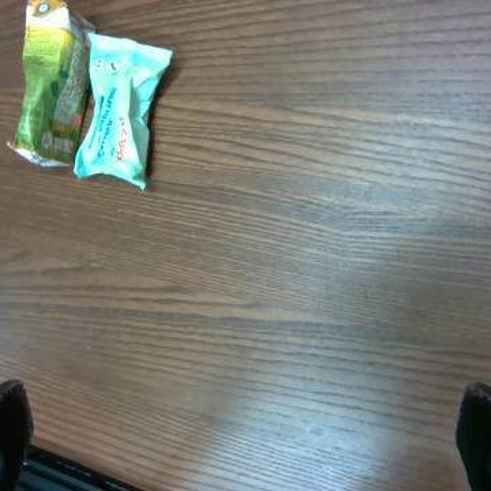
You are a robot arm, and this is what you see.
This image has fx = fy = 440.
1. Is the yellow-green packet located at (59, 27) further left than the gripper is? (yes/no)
Yes.
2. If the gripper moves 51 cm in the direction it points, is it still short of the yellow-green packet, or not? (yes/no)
No.
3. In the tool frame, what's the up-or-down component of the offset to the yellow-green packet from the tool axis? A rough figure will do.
Up 8 cm.
